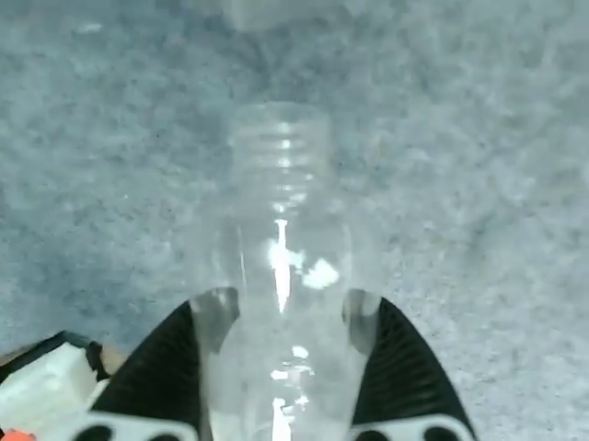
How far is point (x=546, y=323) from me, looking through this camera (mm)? ~164 mm
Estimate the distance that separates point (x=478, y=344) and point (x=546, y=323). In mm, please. ~27 mm
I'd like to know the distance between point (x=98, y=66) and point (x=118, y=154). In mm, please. ~29 mm
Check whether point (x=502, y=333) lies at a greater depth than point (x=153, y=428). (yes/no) yes
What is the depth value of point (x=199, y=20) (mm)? ~123 mm
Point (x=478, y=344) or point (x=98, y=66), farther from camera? point (x=478, y=344)
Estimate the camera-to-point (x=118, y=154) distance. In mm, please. ~146 mm
